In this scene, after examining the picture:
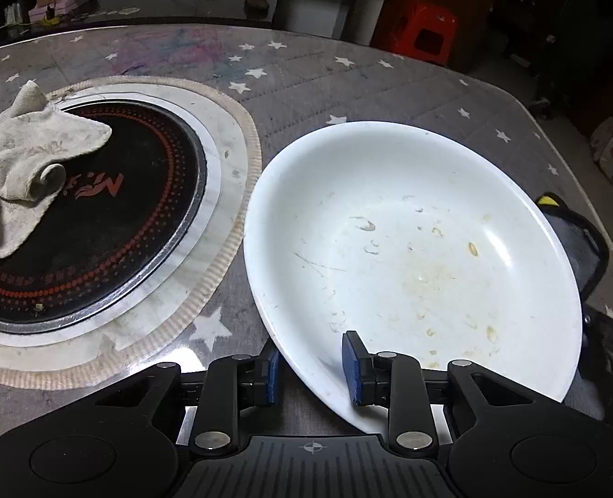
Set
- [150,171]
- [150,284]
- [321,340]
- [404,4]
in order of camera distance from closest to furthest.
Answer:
[321,340]
[150,284]
[150,171]
[404,4]

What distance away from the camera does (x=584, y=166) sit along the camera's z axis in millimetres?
1949

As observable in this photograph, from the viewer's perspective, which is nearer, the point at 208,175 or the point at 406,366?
the point at 406,366

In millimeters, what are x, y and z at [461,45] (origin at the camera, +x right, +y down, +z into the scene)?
(1041, -1391, 1859)

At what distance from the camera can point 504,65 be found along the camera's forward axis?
9.061ft

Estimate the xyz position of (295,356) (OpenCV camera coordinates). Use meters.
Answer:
(-0.004, 0.041, 0.128)

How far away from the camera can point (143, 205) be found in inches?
8.27

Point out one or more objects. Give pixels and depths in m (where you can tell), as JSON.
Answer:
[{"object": "crumpled beige rag", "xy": [7, 187]}, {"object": "round black induction hob", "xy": [85, 214], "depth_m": 0.197}, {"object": "wide white bowl", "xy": [412, 251], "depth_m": 0.202}]

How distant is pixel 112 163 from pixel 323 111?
195 mm

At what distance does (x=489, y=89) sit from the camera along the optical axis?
1.562 feet

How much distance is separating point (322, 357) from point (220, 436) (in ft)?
0.261

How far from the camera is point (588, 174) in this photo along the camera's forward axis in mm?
1900

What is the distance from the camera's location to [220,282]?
0.188 meters

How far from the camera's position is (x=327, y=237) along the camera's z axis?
195 mm

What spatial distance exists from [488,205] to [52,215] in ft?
1.004

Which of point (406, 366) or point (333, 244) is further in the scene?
point (333, 244)

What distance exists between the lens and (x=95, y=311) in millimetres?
162

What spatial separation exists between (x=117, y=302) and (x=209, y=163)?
12.3 centimetres
